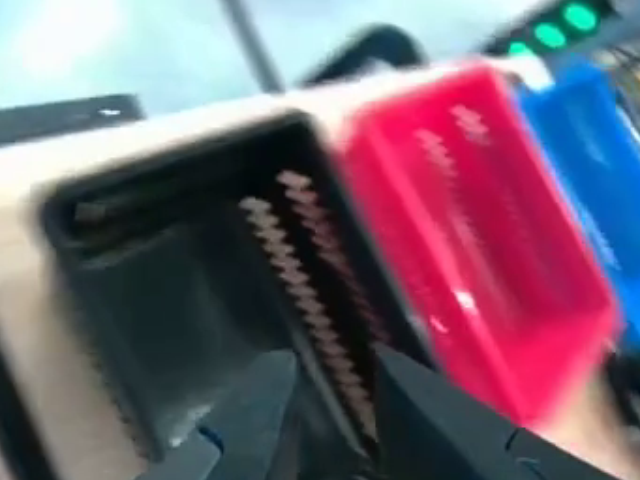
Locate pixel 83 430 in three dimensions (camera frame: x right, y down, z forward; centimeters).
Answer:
(-8.3, 6.7, 20.5)

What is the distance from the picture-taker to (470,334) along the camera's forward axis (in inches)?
10.11

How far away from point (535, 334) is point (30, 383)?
0.258 m

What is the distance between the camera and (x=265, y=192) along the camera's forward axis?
10.10 inches

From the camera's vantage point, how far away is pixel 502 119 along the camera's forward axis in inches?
13.04

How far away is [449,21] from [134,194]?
226.5cm

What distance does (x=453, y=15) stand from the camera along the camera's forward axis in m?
2.293

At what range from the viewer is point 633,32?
1607 mm

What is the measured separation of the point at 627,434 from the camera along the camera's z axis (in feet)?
2.274

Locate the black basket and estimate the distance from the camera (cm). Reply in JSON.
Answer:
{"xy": [194, 289], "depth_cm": 24.3}

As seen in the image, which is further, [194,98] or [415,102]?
[194,98]

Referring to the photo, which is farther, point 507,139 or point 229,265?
point 507,139

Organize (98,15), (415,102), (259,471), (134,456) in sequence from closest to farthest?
(259,471) → (134,456) → (415,102) → (98,15)

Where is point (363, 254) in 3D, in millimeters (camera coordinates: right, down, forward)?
(17, 6, 241)

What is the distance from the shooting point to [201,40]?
1542 mm

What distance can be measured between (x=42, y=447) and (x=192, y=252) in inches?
3.93

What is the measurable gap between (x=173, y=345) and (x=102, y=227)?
0.054 m

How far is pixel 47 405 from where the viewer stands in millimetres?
201
